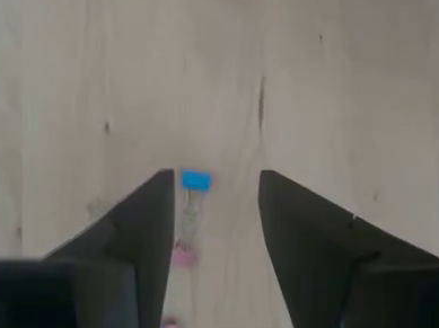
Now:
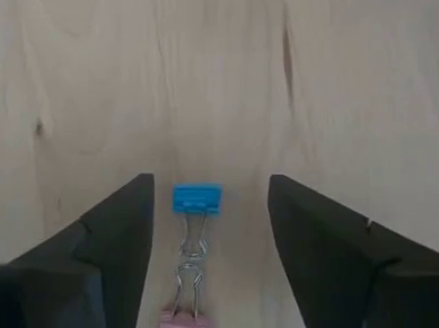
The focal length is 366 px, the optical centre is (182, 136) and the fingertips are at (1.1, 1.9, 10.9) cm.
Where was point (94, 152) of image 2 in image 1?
[138, 145]
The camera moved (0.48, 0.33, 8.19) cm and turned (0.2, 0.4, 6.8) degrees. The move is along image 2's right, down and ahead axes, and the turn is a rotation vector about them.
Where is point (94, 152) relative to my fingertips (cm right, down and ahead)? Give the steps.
In image 1: (138, 145)
Lens distortion: small
Without the rotation = (138, 145) rotated by (-0.2, -0.4, -6.8) degrees = (137, 152)
Parallax in x = 137 - 94 = 43 px
Pixels from centre = 137 - 182 = -45 px
Depth = (focal length * move right - pixels from centre * move ahead) / parallax = (366 * 0.48 - (-45) * 8.19) / 43 = (175.68 - (-368.55)) / 43 = 544.23 / 43 = 12.7 cm
Right of the camera = (x - centre x) * depth / focal length = (94 - 182) * 12.7 / 366 = -3.1 cm
Down from the camera = (y - centre y) * depth / focal length = (152 - 136) * 12.7 / 366 = 0.6 cm
Offset = (right, down, depth) - fingertips = (-3.1, 0.6, 12.7) - (1.1, 1.9, 10.9) = (-4.2, -1.3, 1.8) cm
Is that point where the fingertips would close? no
